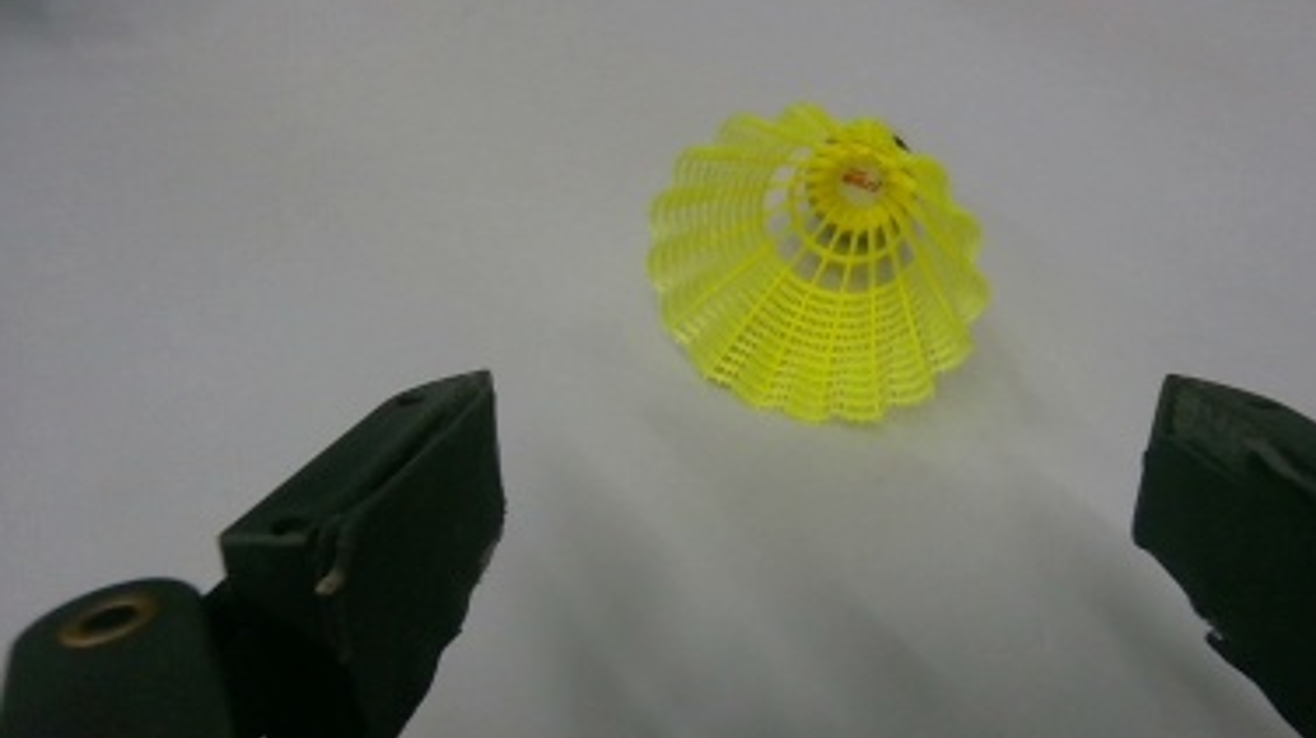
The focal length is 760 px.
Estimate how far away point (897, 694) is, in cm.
12.6
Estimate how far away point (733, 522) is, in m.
0.146
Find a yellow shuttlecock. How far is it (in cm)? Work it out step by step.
Position in the image: (817, 267)
Endpoints: (817, 110), (817, 421)
Apparent span = 421 - 110 = 311 px
Real span: about 6.7 cm
Distance from the camera = focal length * real span / apparent span = 760 * 6.7 / 311 = 16.4 cm
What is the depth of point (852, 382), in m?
0.163
